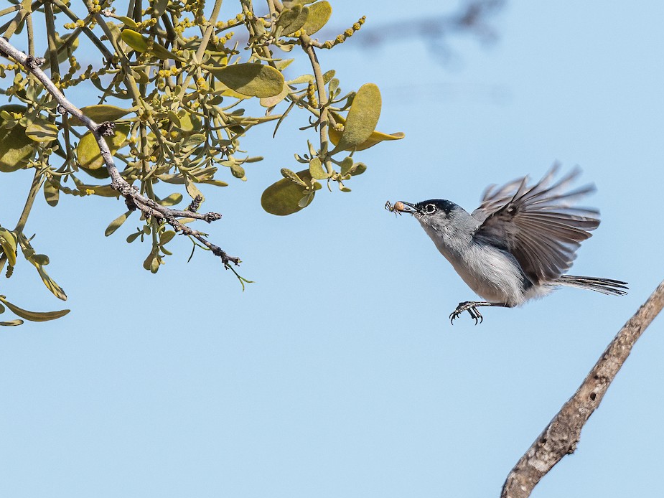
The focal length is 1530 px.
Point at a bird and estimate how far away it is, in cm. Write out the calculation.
Pixel: (514, 240)
Edge pixels: (388, 209), (590, 237)
Size in pixels = √((590 - 388)² + (237 - 209)²) = 204 px
Physical size ≈ 9.0 cm
Depth = focal length × physical size / size in pixels = 1530 × 9.0 / 204 = 67.5 cm
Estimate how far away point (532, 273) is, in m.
0.681
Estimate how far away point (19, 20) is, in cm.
42.6
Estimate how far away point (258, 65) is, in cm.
41.3
